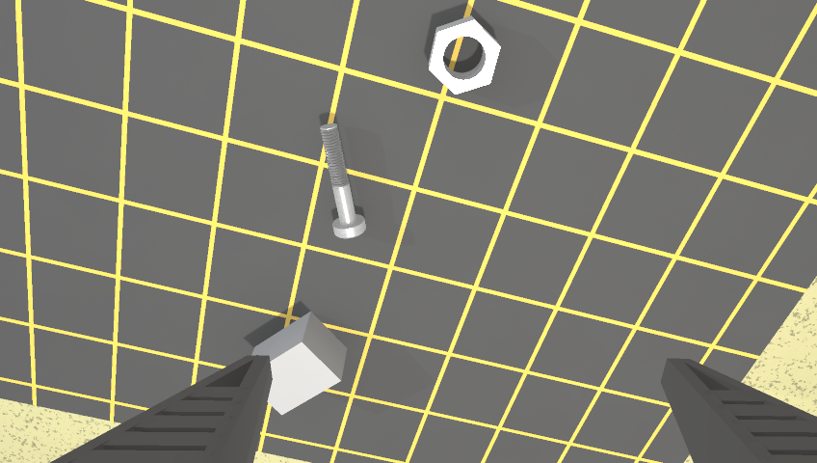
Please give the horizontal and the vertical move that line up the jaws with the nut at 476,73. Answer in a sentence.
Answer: For the TCP to aim directly at the nut at 476,73, the required in-plane correction is 1.7 centimetres to the right and 1.5 centimetres up.
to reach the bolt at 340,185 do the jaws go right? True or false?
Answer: False.
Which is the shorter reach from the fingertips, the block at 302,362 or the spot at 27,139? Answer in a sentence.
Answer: In the comparison of the block at 302,362 and the spot at 27,139, the gripper's nearest is the block at 302,362.
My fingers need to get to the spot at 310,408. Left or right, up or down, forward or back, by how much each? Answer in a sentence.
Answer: My fingers reach the spot at 310,408 once I move 6.7 centimetres to the left, 18.0 centimetres down and 17.4 centimetres forward.
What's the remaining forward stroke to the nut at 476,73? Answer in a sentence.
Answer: Projected onto the approach axis, the distance from the fingertips to the nut at 476,73 comes to 16.1 centimetres.
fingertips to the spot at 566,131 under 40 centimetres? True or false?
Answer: True.
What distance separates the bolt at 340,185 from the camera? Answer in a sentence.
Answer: The bolt at 340,185 sits 25.6 centimetres from the camera.
